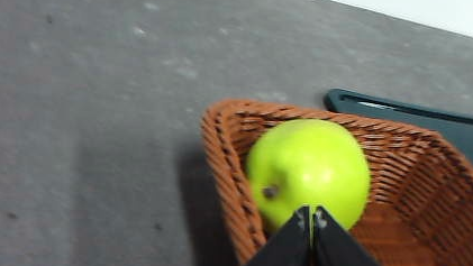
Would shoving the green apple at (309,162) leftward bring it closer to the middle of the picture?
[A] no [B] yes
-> [B]
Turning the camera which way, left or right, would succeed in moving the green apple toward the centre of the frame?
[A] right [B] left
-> [A]
